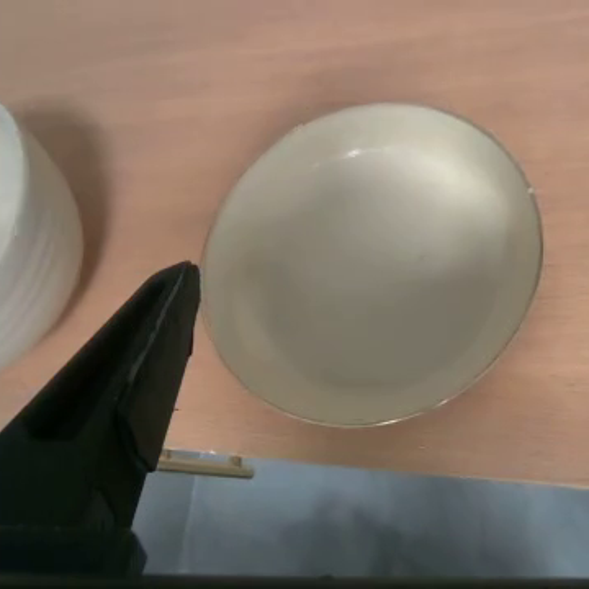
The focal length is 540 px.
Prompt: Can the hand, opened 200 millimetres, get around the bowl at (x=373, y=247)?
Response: yep

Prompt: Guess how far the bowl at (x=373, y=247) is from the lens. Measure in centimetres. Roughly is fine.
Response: 25 centimetres

